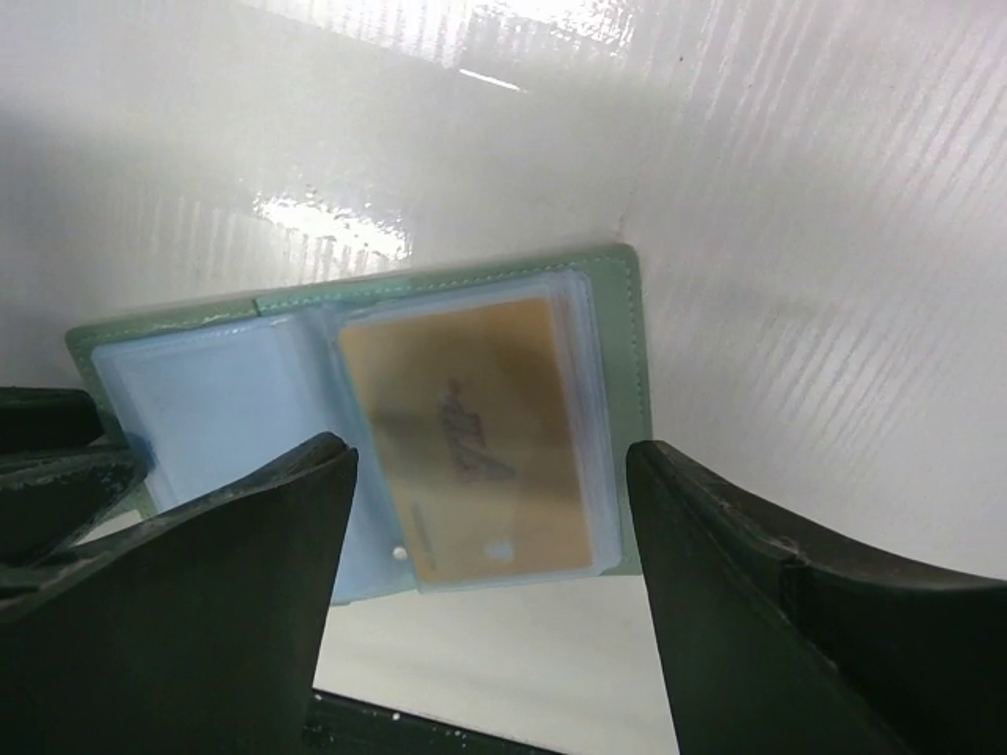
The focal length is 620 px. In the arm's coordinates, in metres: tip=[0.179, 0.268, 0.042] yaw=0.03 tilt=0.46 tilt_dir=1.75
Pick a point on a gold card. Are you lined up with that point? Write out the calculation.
Gold card: pixel (472, 433)
Going straight down, the gripper lands at: (496, 407)
Error right in the picture ≈ -0.006 m
Error up in the picture ≈ -0.008 m
Picture right, in the arm's axes = (cos(yaw), sin(yaw)) = (cos(0.03), sin(0.03)) = (1.000, 0.030)
Picture up, in the arm's axes = (-sin(yaw), cos(yaw)) = (-0.030, 1.000)
Move = error right * picture right + error up * picture up = -0.006 * (1.000, 0.030) + (-0.008) * (-0.030, 1.000) = (-0.006, -0.008) m
Goal = tip + move = (0.179, 0.268) + (-0.006, -0.008) = (0.173, 0.260) m
Length of the move = sqrt((-0.006)^2 + (-0.008)^2) = 0.010 m
Lined up (within 0.02 m)? 0.010 < 0.02, so yes
